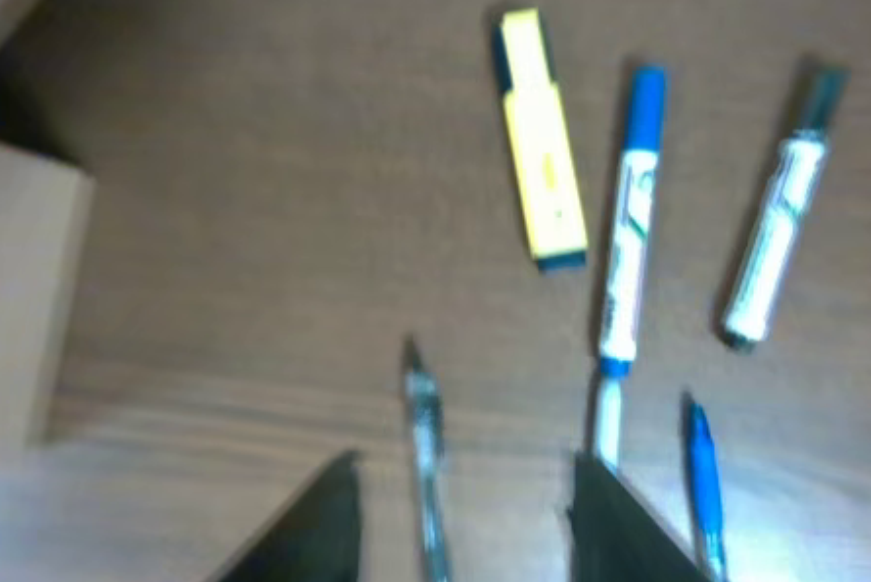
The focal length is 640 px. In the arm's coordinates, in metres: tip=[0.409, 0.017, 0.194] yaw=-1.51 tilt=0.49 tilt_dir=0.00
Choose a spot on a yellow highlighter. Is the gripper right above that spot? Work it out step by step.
Yellow highlighter: pixel (525, 71)
Going straight down, the gripper lands at: (458, 352)
Error right in the image ≈ 0.030 m
Error up in the image ≈ 0.128 m
Image right, in the arm's axes = (cos(yaw), sin(yaw)) = (cos(-1.51), sin(-1.51)) = (0.061, -0.998)
Image up, in the arm's axes = (-sin(yaw), cos(yaw)) = (0.998, 0.061)
Move = error right * image right + error up * image up = 0.030 * (0.061, -0.998) + 0.128 * (0.998, 0.061) = (0.130, -0.022) m
New position = tip + move = (0.409, 0.017) + (0.130, -0.022) = (0.539, -0.005) m
Length of the move = sqrt(0.130^2 + (-0.022)^2) = 0.132 m
Lined up (within 0.02 m)? 0.132 >= 0.02, so no
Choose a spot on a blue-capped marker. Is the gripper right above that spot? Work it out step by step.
Blue-capped marker: pixel (639, 163)
Going straight down, the gripper lands at: (458, 352)
Error right in the image ≈ 0.081 m
Error up in the image ≈ 0.087 m
Image right, in the arm's axes = (cos(yaw), sin(yaw)) = (cos(-1.51), sin(-1.51)) = (0.061, -0.998)
Image up, in the arm's axes = (-sin(yaw), cos(yaw)) = (0.998, 0.061)
Move = error right * image right + error up * image up = 0.081 * (0.061, -0.998) + 0.087 * (0.998, 0.061) = (0.092, -0.076) m
New position = tip + move = (0.409, 0.017) + (0.092, -0.076) = (0.501, -0.059) m
Length of the move = sqrt(0.092^2 + (-0.076)^2) = 0.119 m
Lined up (within 0.02 m)? 0.119 >= 0.02, so no
